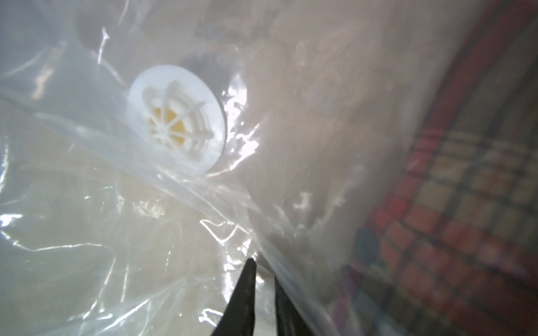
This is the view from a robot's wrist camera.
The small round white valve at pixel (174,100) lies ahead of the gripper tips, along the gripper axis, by 0.03 m.
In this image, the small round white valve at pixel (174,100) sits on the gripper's left.
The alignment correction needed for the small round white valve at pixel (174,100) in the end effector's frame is 0.04 m to the left and 0.07 m up.
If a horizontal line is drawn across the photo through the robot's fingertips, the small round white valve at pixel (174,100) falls above it.
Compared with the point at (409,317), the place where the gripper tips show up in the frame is higher.
